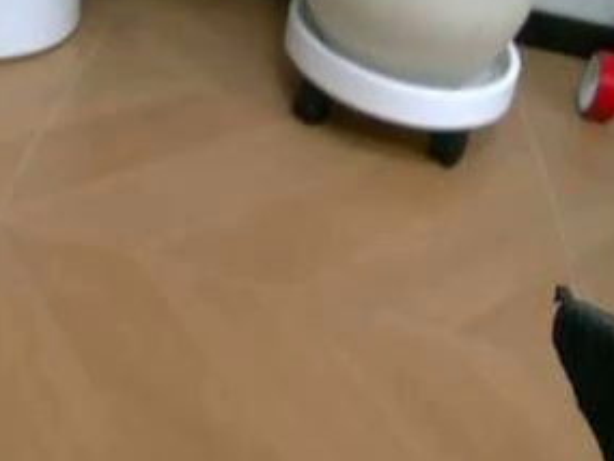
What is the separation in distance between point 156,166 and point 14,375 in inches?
15.48

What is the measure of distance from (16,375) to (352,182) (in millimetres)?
582

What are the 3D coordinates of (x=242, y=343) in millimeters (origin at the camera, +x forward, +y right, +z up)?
(827, -78, -101)

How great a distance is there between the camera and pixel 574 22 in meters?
1.61

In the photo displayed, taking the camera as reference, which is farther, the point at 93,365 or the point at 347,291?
the point at 347,291

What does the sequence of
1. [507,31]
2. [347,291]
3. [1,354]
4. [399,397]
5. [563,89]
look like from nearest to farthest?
[1,354] → [399,397] → [347,291] → [507,31] → [563,89]

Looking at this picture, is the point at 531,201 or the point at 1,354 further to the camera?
the point at 531,201

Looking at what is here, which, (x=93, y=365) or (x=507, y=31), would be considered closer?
(x=93, y=365)

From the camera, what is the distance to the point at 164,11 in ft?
4.71

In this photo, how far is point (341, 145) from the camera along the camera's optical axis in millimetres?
1195

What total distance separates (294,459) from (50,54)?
79.8cm

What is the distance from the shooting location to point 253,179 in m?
1.07

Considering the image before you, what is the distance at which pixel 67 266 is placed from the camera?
854 mm

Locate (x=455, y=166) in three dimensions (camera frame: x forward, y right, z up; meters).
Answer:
(1.218, 0.237, 0.075)

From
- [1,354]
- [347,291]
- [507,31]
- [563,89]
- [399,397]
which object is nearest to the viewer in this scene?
[1,354]

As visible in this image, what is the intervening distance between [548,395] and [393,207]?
12.51 inches

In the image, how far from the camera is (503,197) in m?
1.18

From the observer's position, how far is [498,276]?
3.362 ft

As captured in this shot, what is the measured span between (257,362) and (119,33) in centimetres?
72.9

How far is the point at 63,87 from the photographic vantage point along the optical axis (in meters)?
1.16

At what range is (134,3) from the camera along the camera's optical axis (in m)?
1.44

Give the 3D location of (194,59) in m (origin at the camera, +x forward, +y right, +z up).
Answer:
(1.318, -0.212, 0.240)

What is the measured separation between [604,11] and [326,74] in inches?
29.27
